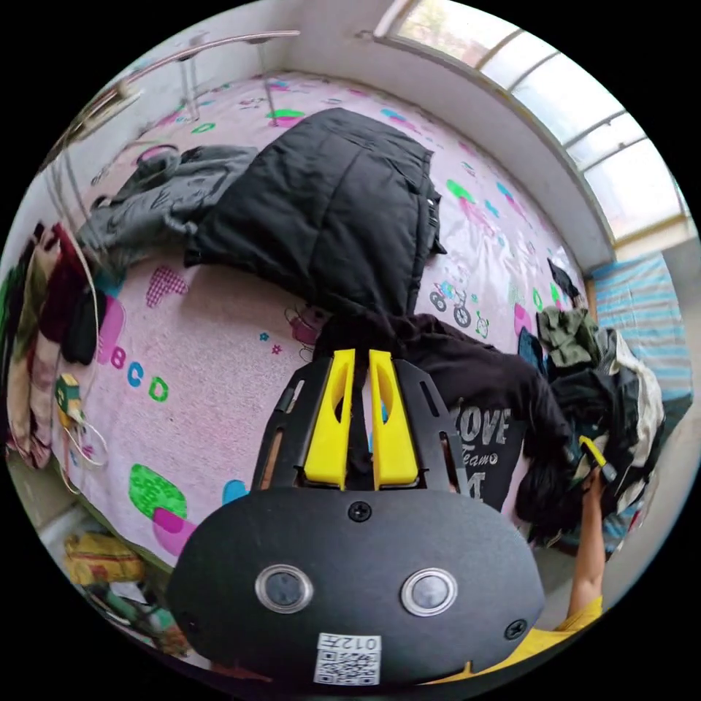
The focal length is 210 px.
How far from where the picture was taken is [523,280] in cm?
63.3

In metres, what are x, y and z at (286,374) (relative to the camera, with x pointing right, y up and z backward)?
(-0.117, -0.032, -0.349)

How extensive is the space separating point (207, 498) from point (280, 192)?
0.568m

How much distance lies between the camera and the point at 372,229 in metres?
0.298

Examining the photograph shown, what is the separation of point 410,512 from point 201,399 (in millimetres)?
382

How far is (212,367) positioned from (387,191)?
1.517ft

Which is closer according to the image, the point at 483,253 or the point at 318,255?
the point at 318,255

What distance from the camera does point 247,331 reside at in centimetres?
33.7

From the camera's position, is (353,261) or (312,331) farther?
(312,331)

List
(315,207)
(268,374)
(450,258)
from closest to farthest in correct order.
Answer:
(315,207)
(268,374)
(450,258)

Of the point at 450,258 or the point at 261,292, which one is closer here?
the point at 261,292

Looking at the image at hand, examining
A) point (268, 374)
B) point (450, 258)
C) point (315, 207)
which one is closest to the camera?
point (315, 207)

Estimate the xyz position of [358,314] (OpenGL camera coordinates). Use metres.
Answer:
(0.009, 0.066, -0.318)

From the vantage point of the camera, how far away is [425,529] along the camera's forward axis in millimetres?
41

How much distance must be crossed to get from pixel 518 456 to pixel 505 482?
95mm

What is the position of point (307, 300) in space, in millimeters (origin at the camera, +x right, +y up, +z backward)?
(-85, 104, -369)

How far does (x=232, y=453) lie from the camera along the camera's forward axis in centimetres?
30.4

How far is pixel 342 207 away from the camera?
28.4 centimetres

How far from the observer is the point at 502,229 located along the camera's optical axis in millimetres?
645

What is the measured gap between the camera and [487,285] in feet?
1.775

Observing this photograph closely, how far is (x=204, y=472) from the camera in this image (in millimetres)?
282

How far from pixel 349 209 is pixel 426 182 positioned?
36.2 cm

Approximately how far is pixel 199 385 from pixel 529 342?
0.946 metres
